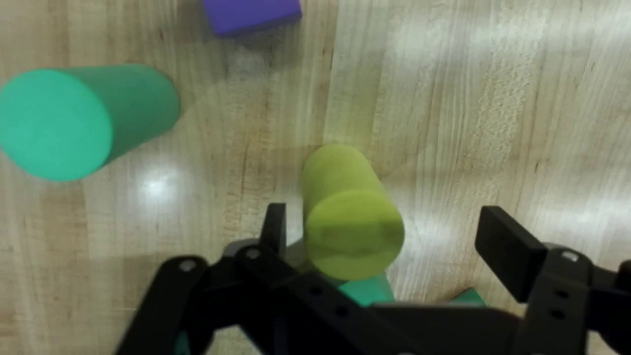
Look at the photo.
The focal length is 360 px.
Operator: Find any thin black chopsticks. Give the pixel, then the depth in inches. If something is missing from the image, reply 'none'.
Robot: none
Operator: what depth is the green cylinder located at (x=53, y=123) at
Reply in plain English. If something is missing from the image, reply 'none'.
Robot: The green cylinder located at (x=53, y=123) has a depth from the camera of 4.7 in.
Operator: Does the photo show a yellow cylinder?
Robot: Yes
Operator: Let me know whether the spot at (x=614, y=27) is farther from the camera than 5 in.
Robot: Yes
